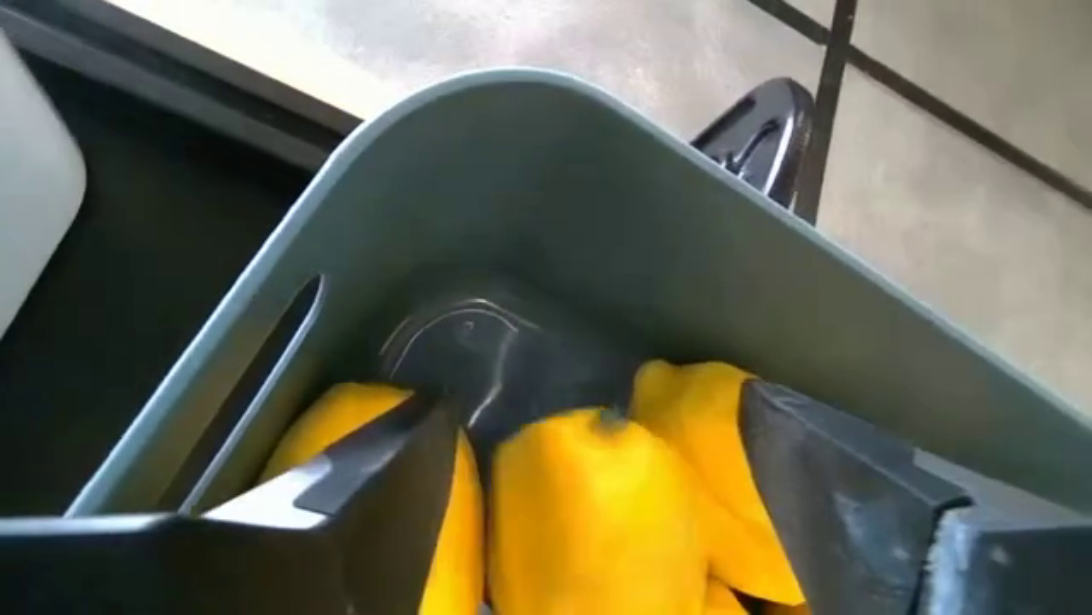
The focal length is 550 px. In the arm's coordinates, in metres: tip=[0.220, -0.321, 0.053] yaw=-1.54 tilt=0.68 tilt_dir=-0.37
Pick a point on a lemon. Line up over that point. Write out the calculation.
Lemon: at (587, 523)
Spot straight below the gripper: (591, 405)
Offset right in the image ~ -0.003 m
Offset up in the image ~ -0.024 m
Image right, in the arm's axes = (cos(yaw), sin(yaw)) = (cos(-1.54), sin(-1.54)) = (0.031, -1.000)
Image up, in the arm's axes = (-sin(yaw), cos(yaw)) = (1.000, 0.031)
Move = offset right * image right + offset up * image up = -0.003 * (0.031, -1.000) + (-0.024) * (1.000, 0.031) = (-0.024, 0.002) m
Goal = tip + move = (0.220, -0.321) + (-0.024, 0.002) = (0.196, -0.319) m
Length of the move = sqrt((-0.024)**2 + 0.002**2) = 0.024 m
Already lined up (within 0.02 m)? 0.024 >= 0.02, so no
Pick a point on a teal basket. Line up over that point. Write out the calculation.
Teal basket: at (563, 187)
Spot straight below the gripper: (591, 405)
Offset right in the image ~ -0.010 m
Offset up in the image ~ 0.044 m
Image right, in the arm's axes = (cos(yaw), sin(yaw)) = (cos(-1.54), sin(-1.54)) = (0.031, -1.000)
Image up, in the arm's axes = (-sin(yaw), cos(yaw)) = (1.000, 0.031)
Move = offset right * image right + offset up * image up = -0.010 * (0.031, -1.000) + 0.044 * (1.000, 0.031) = (0.044, 0.011) m
Goal = tip + move = (0.220, -0.321) + (0.044, 0.011) = (0.264, -0.310) m
Length of the move = sqrt(0.044**2 + 0.011**2) = 0.045 m
Already lined up (within 0.02 m)? 0.045 >= 0.02, so no
